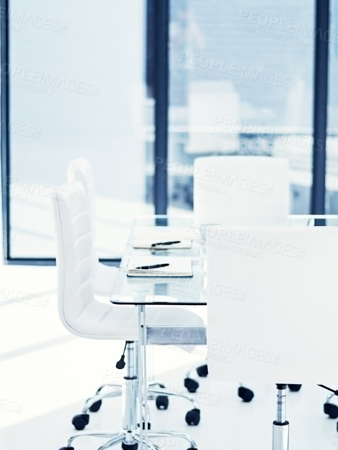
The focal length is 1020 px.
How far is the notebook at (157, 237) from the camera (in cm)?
482.8
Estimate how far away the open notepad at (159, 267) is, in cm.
405.1
